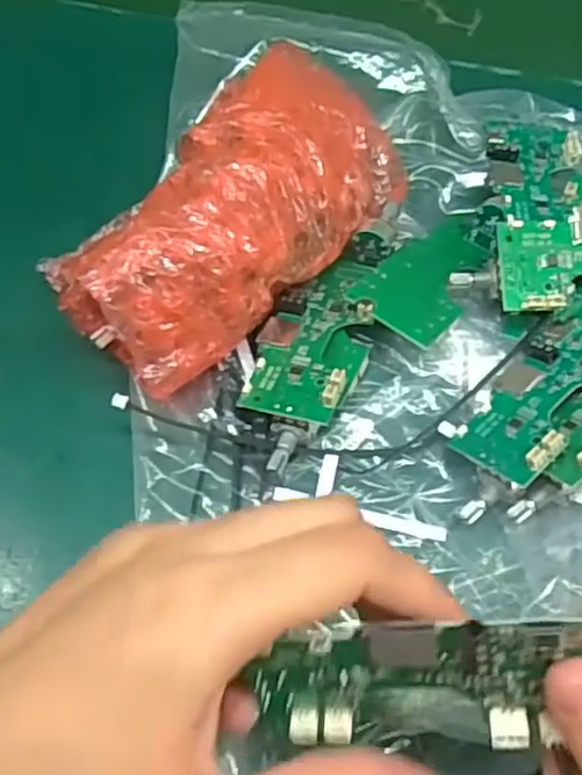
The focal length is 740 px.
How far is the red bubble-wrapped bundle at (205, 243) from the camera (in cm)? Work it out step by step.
Edges: (91, 340), (360, 97)
True size ~ 14.8 cm
Size in the image = sqrt((360 - 91)**2 + (340 - 97)**2) = 363 px
Distance = focal length * true size / size in the image = 740 * 14.8 / 363 = 30.2 cm
